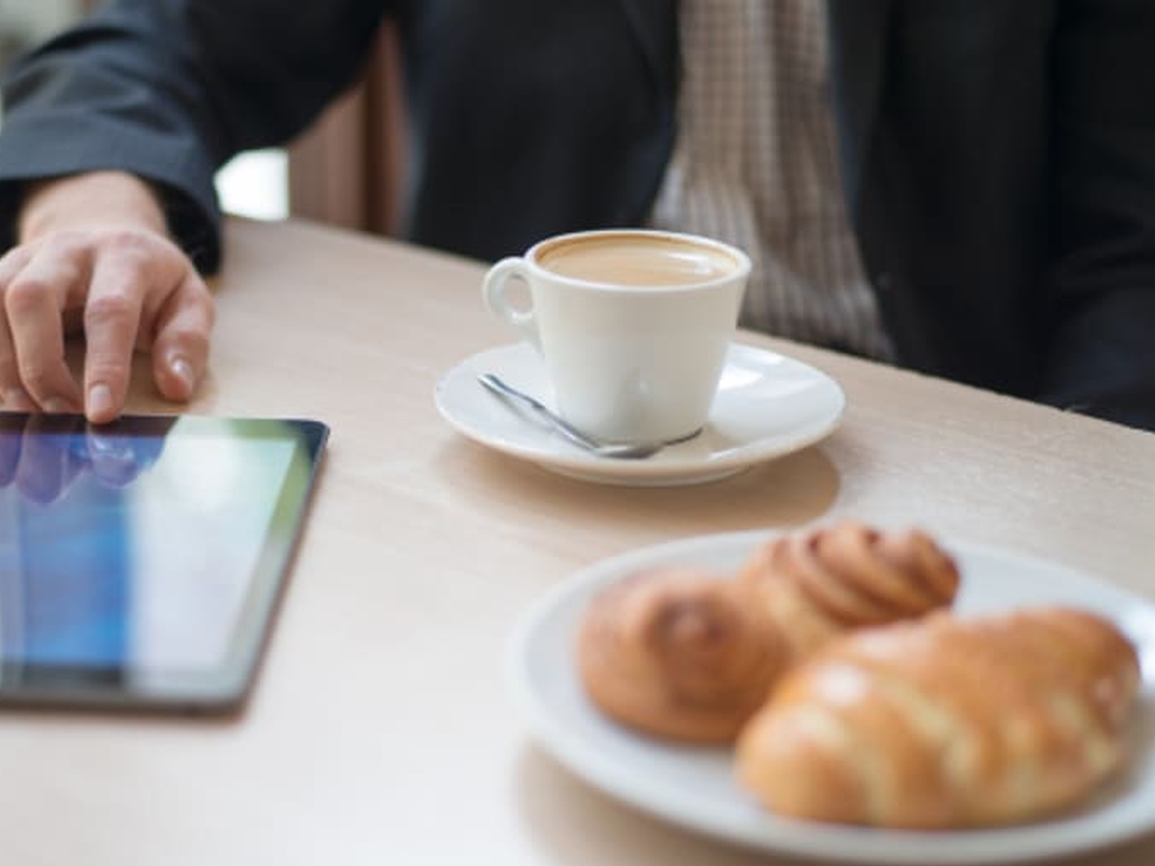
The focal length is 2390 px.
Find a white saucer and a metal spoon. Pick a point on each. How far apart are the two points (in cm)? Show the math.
White saucer: pixel (722, 449), depth ≈ 89.5 cm
Metal spoon: pixel (573, 430), depth ≈ 91.0 cm
Difference in the image plane ≈ 5.6 cm
Depth difference = 91.0 - 89.5 = 1.5 cm
Distance = √(difference in the image plane² + depth difference²) = √(5.6² + 1.5²) = 5.8 cm
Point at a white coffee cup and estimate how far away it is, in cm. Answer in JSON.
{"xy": [625, 325], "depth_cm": 87.5}
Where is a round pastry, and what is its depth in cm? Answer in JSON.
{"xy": [848, 579], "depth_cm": 70.1}
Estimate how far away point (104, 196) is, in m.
1.135
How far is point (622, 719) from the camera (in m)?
0.693
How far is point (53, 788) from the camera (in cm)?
70.8
